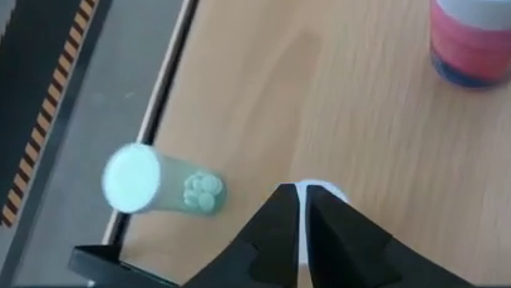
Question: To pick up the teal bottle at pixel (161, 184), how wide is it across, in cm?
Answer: ~2.3 centimeters

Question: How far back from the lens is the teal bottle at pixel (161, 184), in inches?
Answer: ~6.1 inches

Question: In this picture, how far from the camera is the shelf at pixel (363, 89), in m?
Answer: ~0.197 meters

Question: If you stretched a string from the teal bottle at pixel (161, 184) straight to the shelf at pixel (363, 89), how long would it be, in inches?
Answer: ~4.1 inches

